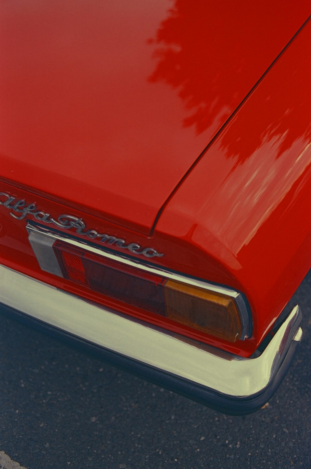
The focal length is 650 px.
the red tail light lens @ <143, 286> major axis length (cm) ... 34
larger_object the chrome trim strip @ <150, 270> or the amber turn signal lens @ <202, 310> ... chrome trim strip
